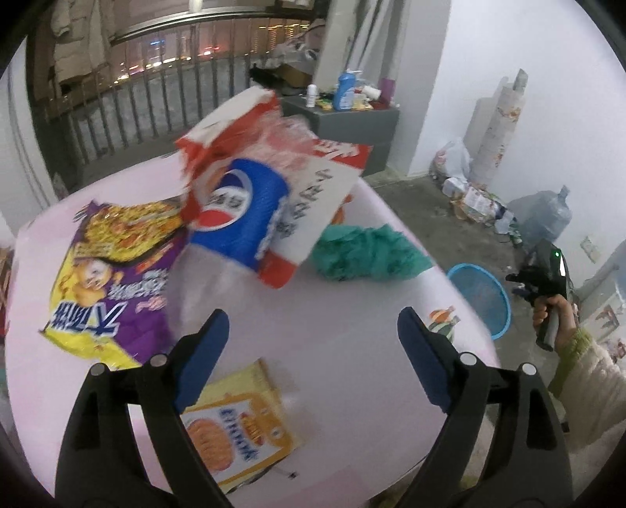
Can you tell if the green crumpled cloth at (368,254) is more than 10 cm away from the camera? yes
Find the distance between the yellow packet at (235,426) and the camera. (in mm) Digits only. 136
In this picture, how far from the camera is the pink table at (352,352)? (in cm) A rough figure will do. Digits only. 19
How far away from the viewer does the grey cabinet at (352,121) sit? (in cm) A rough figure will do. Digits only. 98
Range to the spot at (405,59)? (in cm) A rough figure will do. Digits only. 99
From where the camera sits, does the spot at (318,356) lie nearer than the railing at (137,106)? yes
